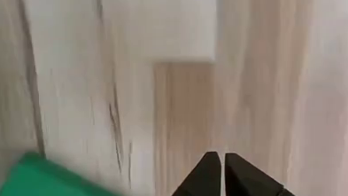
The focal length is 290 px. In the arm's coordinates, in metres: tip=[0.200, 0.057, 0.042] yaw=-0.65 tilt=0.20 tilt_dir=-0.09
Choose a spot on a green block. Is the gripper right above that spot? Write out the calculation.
Green block: at (63, 194)
Going straight down, the gripper lands at: (202, 122)
Offset right in the picture ~ -0.077 m
Offset up in the picture ~ -0.033 m
Picture right, in the arm's axes = (cos(yaw), sin(yaw)) = (cos(-0.65), sin(-0.65)) = (0.796, -0.605)
Picture up, in the arm's axes = (-sin(yaw), cos(yaw)) = (0.605, 0.796)
Move = offset right * picture right + offset up * picture up = -0.077 * (0.796, -0.605) + (-0.033) * (0.605, 0.796) = (-0.081, 0.020) m
Target = tip + move = (0.200, 0.057) + (-0.081, 0.020) = (0.119, 0.077) m
Distance to move = sqrt((-0.081)**2 + 0.020**2) = 0.083 m
Lined up (within 0.02 m)? 0.083 >= 0.02, so no
